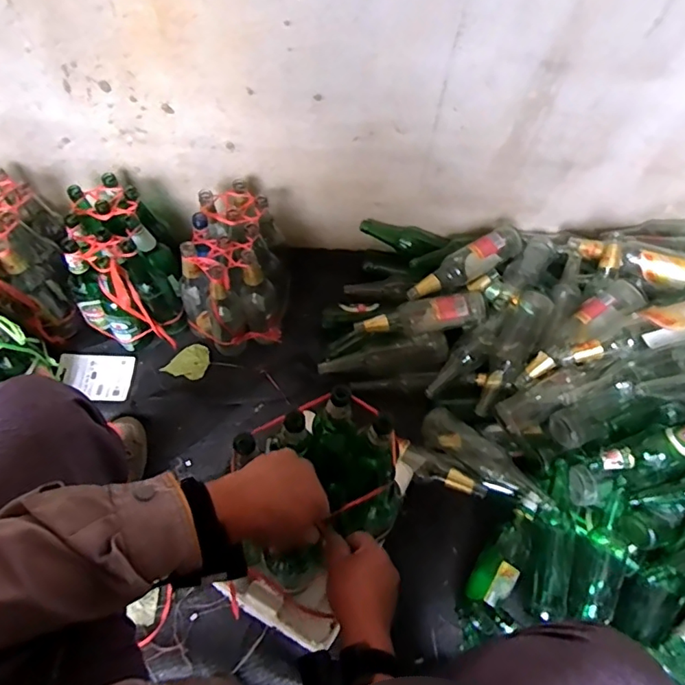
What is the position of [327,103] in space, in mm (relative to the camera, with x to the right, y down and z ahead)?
(-28, -428, 947)

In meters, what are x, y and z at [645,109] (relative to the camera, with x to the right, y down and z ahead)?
(0.550, -0.423, 0.959)

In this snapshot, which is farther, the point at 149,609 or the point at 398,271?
the point at 398,271

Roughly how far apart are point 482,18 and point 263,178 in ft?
1.636

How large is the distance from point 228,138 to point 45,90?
31.7cm

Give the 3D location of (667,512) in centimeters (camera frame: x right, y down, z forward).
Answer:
(54.3, 28.4, 88.2)

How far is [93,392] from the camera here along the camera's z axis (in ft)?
3.581

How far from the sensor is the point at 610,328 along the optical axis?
96.6 centimetres

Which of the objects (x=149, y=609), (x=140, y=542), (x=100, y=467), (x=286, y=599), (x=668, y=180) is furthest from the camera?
(x=668, y=180)

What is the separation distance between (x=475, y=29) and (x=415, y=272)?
17.98 inches

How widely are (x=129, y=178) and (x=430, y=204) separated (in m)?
0.629

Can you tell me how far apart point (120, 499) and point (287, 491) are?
15.6 cm

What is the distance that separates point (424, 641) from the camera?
87.7 cm

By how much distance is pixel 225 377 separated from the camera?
1.114m

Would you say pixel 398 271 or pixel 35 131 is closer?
pixel 35 131

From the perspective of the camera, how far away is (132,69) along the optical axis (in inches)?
35.49

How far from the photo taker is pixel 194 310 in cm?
113.2

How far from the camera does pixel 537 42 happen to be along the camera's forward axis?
0.846m

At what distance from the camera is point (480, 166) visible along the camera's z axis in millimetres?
1051

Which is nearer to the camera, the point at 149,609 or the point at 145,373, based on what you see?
the point at 149,609

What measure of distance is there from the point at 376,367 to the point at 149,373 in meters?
0.475

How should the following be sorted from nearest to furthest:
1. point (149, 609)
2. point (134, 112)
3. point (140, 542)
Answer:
point (140, 542) → point (149, 609) → point (134, 112)

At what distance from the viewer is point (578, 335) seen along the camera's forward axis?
1011mm
